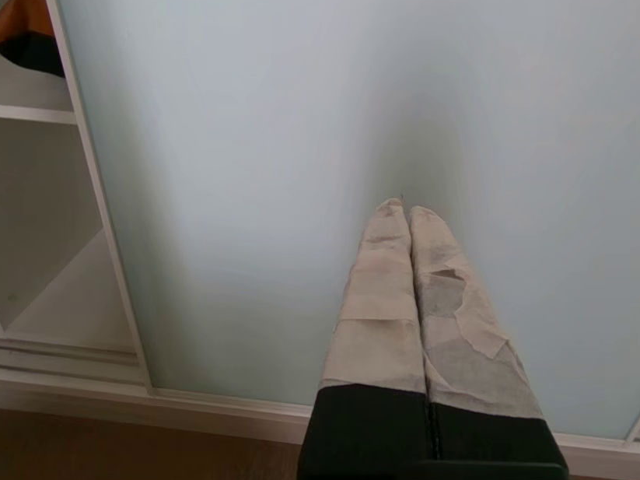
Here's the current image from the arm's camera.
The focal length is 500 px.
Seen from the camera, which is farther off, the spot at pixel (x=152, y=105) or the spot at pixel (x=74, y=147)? spot at pixel (x=74, y=147)
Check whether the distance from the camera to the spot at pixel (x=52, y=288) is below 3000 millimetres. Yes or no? Yes
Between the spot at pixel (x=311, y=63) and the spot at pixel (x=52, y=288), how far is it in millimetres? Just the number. 859
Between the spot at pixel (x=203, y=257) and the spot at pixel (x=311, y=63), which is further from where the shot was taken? spot at pixel (x=203, y=257)
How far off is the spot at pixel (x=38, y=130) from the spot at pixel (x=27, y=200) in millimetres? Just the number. 139
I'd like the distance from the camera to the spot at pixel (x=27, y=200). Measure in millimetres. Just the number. 1034
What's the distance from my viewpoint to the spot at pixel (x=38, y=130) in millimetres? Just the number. 1018
